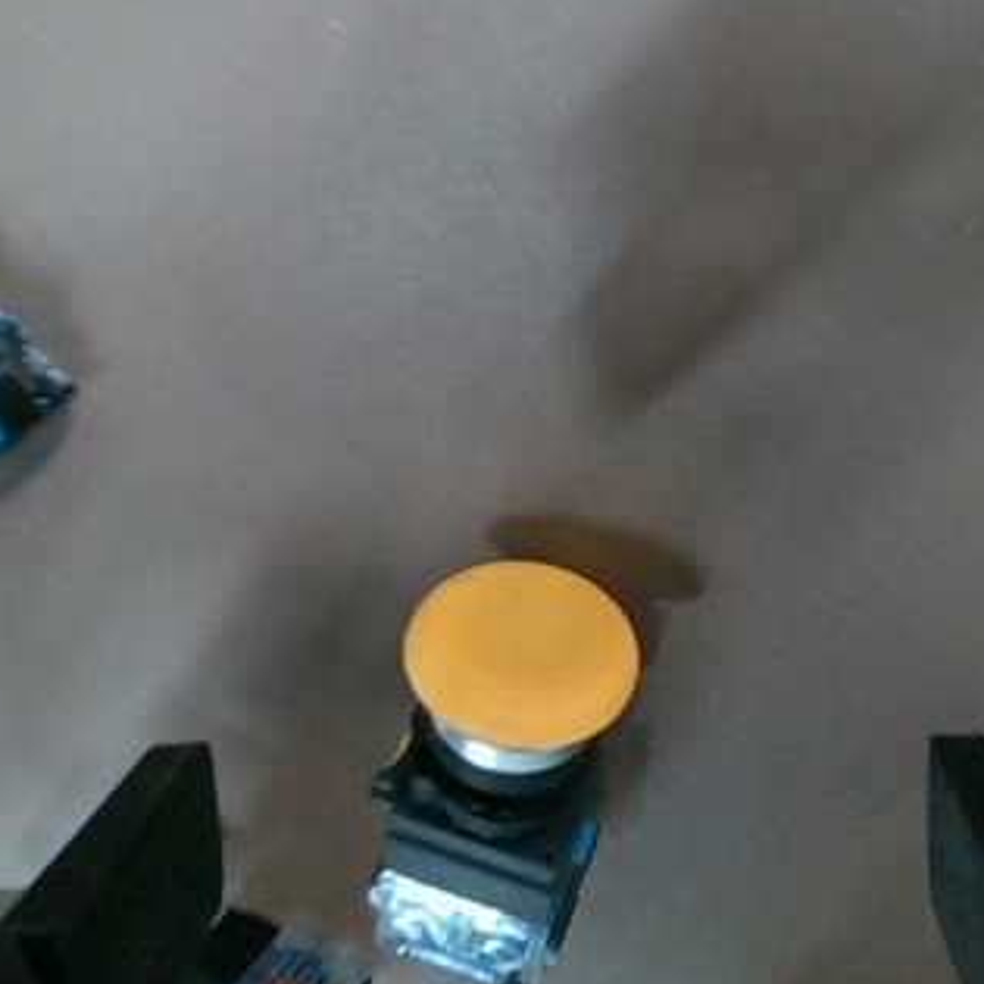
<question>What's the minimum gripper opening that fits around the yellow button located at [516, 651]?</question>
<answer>39mm</answer>
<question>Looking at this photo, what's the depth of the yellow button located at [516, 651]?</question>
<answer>198mm</answer>
